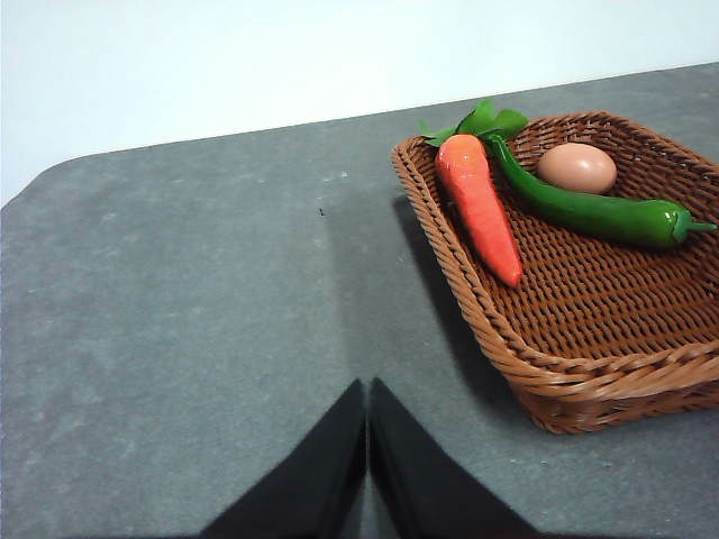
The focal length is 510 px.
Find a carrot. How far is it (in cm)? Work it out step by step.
Location: (482, 204)
Endpoints: (462, 217), (501, 205)
Apparent size = √((501 − 462)² + (217 − 205)²) = 41 px
Physical size ≈ 2.8 cm
Distance = focal length × physical size / apparent size = 510 × 2.8 / 41 = 34.8 cm
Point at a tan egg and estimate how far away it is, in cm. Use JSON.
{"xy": [575, 167], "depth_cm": 39.4}
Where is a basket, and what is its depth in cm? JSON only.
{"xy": [584, 372], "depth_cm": 19.3}
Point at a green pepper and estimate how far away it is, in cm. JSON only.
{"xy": [584, 209], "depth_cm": 36.1}
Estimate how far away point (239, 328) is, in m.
0.343
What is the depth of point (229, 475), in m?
0.248
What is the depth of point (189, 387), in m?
0.301
